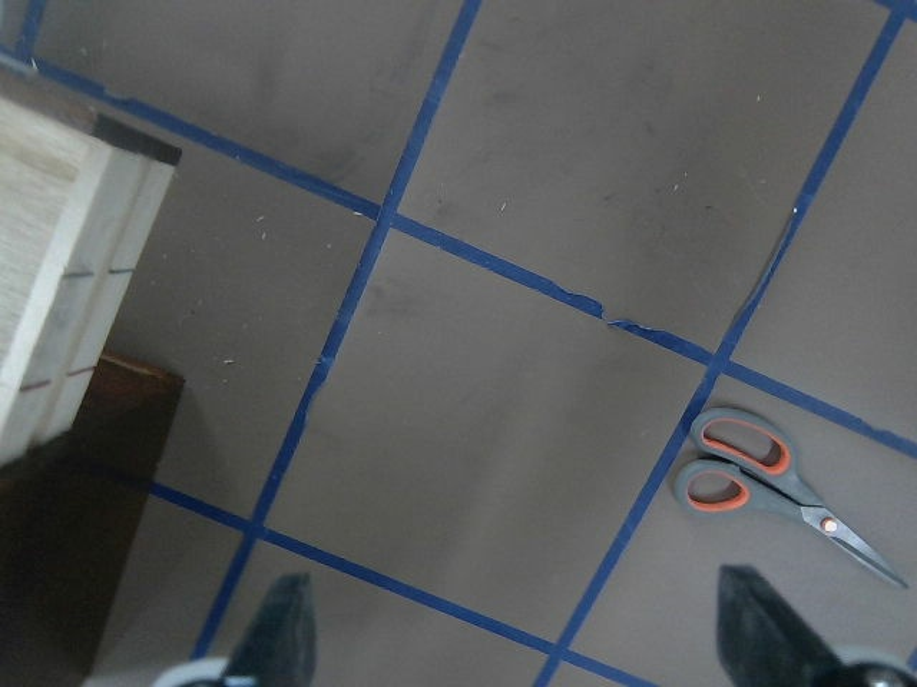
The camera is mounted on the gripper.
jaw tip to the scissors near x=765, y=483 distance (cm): 35.5
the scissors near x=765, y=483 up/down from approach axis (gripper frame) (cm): down: 6.6
